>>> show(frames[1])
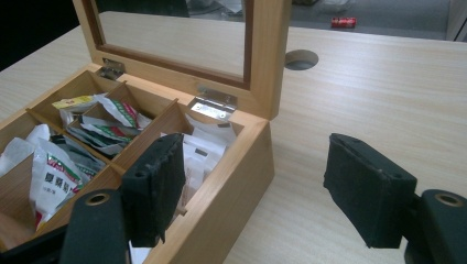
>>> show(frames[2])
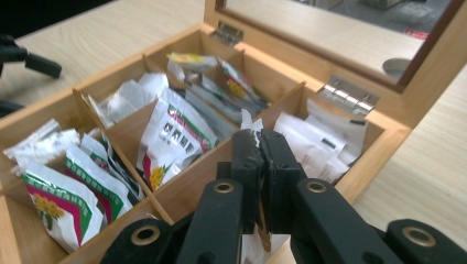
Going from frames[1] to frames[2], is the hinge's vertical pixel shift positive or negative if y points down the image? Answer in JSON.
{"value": "negative"}

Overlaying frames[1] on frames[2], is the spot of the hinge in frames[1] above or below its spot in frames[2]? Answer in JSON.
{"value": "below"}

